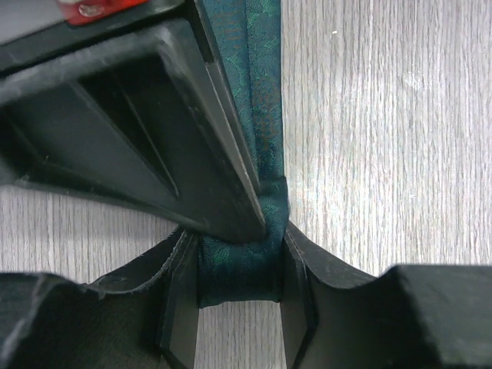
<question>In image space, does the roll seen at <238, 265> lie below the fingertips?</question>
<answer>Yes.</answer>
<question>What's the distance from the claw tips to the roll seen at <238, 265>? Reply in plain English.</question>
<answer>The gap between the jaw tips and the roll seen at <238, 265> is about 3 centimeters.</answer>
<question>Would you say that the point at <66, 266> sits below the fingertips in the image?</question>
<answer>Yes.</answer>
